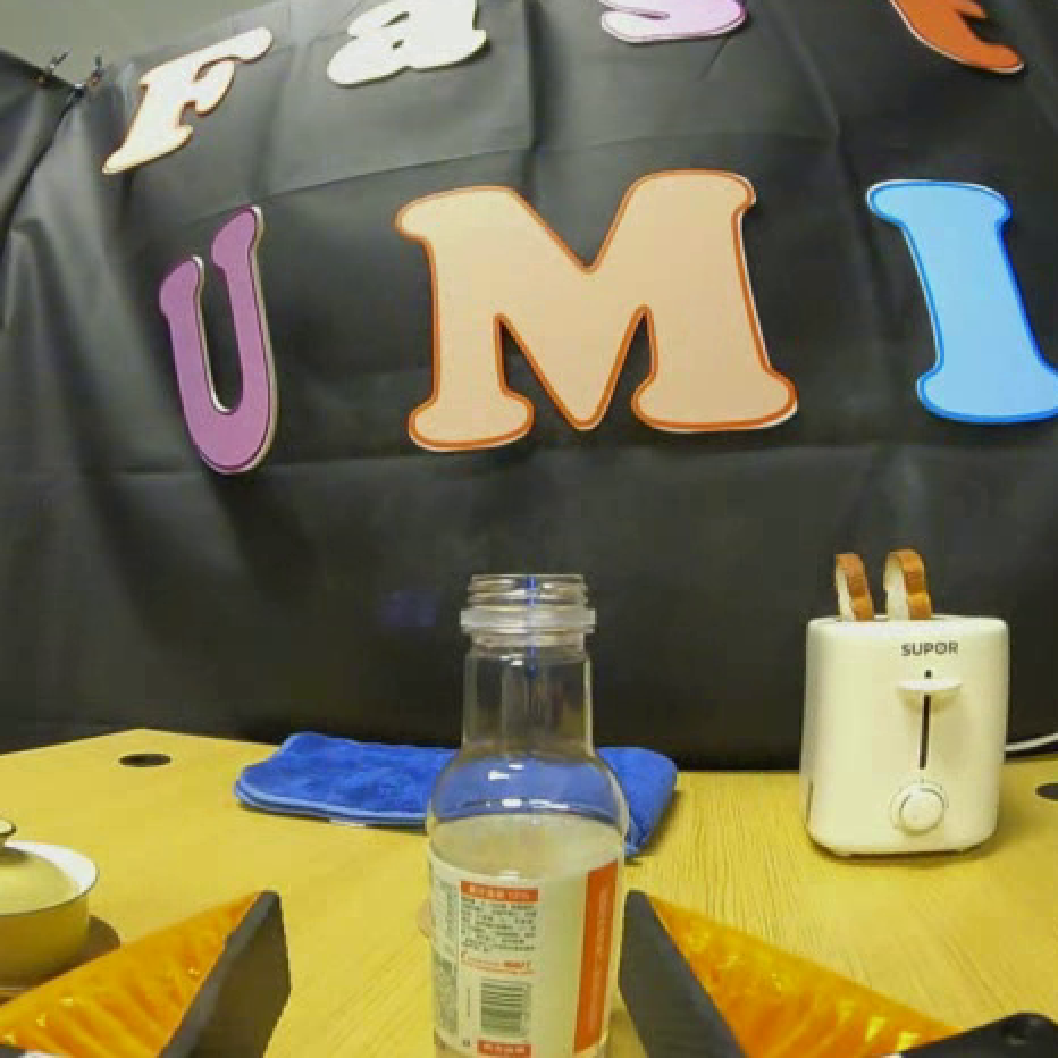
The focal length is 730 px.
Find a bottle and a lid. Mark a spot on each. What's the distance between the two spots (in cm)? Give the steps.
Bottle: at (527, 825), depth ≈ 18.1 cm
Lid: at (3, 875), depth ≈ 22.8 cm
Difference across the image ≈ 21.3 cm
Depth difference = 22.8 − 18.1 = 4.7 cm
Straight-line distance = √(difference across the image² + depth difference²) = √(21.3² + 4.7²) = 21.8 cm
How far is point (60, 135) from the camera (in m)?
0.990
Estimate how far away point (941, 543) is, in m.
0.533
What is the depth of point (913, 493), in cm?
54.1
